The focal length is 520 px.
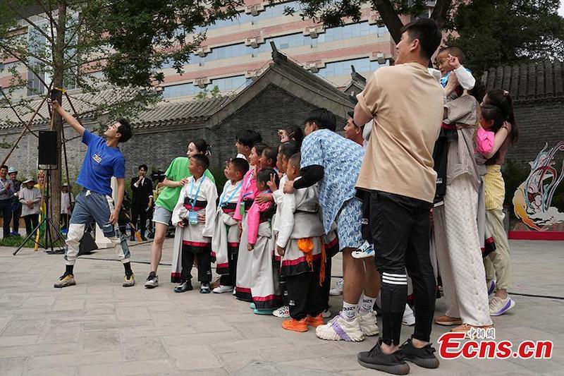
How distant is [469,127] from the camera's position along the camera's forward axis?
4.02 m

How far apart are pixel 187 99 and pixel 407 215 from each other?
4532cm

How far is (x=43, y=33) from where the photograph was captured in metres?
10.8

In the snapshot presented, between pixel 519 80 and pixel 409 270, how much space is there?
481 inches

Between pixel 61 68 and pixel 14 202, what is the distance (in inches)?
213

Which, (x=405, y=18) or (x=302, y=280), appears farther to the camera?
(x=405, y=18)

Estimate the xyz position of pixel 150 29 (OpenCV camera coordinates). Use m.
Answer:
(-2.65, -3.19, 10.52)

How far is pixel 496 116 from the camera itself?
460 cm

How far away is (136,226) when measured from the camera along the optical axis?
13.3 metres

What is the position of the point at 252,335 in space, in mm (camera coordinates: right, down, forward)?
(-222, 1119, 3969)

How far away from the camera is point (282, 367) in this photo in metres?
3.13

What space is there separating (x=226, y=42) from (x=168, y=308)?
42166 mm

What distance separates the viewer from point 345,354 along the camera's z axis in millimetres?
3480

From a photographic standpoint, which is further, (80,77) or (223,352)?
(80,77)

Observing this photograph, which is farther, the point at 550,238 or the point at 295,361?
the point at 550,238

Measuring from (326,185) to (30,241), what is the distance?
9.42m

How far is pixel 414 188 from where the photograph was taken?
3.14m

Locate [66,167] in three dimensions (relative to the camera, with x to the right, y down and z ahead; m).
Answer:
(-4.29, -0.41, 10.41)

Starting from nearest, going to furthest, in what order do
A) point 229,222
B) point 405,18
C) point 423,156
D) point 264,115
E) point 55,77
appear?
point 423,156
point 229,222
point 55,77
point 264,115
point 405,18

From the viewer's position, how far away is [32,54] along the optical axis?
426 inches

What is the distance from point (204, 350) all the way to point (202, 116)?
13.0 metres

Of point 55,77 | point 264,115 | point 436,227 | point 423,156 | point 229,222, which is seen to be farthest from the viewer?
point 264,115

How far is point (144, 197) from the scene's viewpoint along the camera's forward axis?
12750mm
